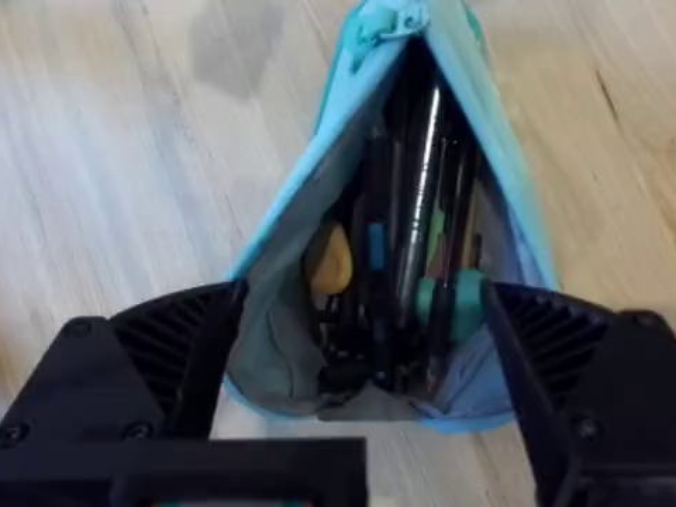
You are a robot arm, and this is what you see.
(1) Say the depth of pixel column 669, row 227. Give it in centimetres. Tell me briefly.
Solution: Looks like 26.5 centimeters.
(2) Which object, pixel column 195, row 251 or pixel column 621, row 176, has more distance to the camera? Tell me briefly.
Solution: It would be pixel column 195, row 251.
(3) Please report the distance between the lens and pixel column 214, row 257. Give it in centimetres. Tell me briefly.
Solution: Depth: 31.1 centimeters.
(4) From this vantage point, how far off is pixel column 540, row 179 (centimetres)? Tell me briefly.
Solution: Close to 27.8 centimeters.
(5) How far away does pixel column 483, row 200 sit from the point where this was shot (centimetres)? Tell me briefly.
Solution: Depth: 27.9 centimeters.
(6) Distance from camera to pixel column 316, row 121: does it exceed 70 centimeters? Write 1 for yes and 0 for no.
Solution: 0
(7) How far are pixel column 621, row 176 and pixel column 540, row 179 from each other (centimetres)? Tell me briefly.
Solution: I get 4.2 centimeters.
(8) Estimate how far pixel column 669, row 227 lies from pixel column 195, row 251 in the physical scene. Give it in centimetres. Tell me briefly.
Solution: Approximately 26.6 centimeters.
